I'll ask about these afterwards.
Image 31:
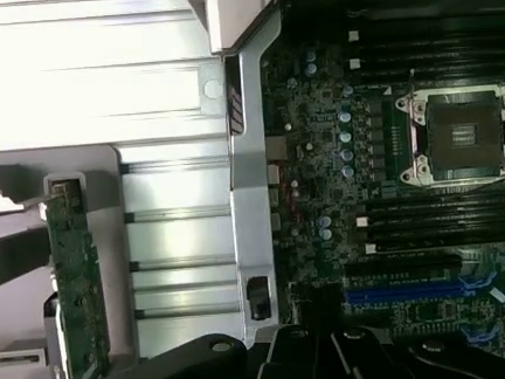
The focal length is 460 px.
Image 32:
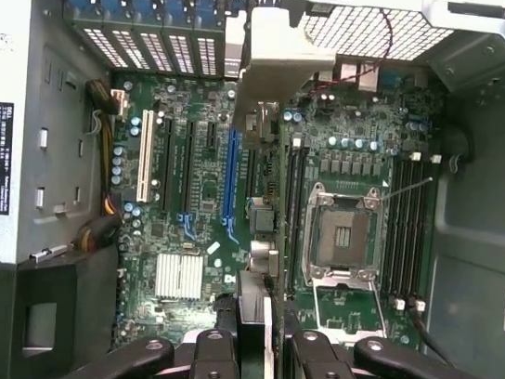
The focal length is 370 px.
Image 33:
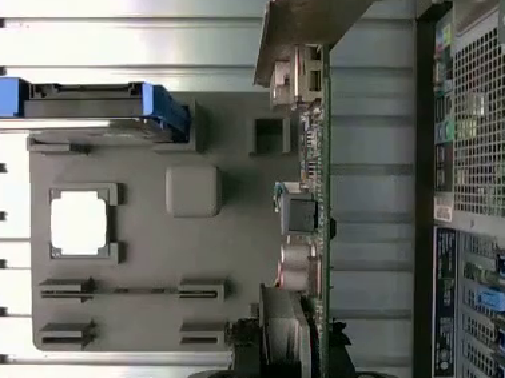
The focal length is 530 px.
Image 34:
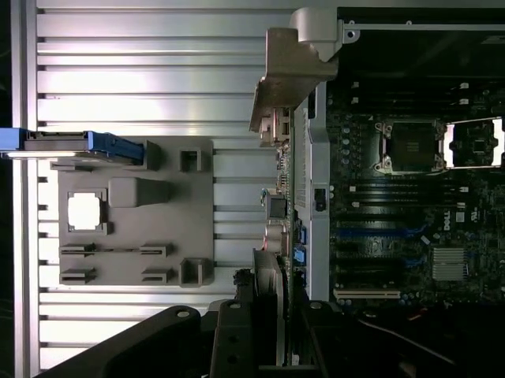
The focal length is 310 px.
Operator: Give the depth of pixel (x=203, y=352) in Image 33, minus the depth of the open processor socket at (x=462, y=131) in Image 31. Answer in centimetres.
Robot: 9.8
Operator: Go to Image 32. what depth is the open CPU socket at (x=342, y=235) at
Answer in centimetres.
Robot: 36.4
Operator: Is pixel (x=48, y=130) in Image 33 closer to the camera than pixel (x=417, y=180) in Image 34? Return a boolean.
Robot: True
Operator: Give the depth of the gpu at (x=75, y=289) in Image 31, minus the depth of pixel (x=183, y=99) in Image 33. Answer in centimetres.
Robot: -7.0
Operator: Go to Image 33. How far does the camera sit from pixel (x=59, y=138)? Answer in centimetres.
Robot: 37.1
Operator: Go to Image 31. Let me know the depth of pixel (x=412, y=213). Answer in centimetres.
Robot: 34.5
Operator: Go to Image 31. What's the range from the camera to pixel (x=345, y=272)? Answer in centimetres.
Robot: 35.1
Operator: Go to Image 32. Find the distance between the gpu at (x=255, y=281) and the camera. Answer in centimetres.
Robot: 14.3
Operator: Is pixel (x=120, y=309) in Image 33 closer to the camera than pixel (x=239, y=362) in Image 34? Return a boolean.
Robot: False
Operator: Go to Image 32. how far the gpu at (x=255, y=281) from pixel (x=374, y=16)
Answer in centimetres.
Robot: 19.3
